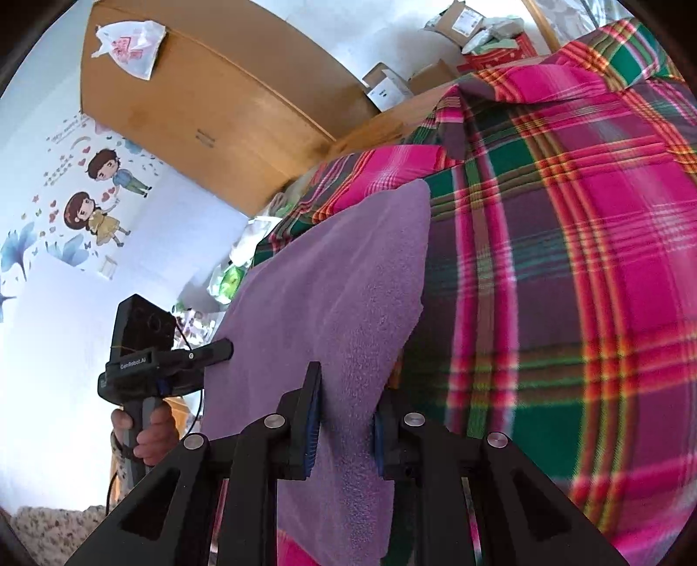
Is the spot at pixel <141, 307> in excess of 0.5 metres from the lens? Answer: No
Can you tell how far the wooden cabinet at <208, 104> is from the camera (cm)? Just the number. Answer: 73.3
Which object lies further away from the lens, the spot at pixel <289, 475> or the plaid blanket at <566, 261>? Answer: plaid blanket at <566, 261>
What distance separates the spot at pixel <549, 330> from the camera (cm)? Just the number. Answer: 10.7
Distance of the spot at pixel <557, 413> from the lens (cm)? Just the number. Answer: 8.6
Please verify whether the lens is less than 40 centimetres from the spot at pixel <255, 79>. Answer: No
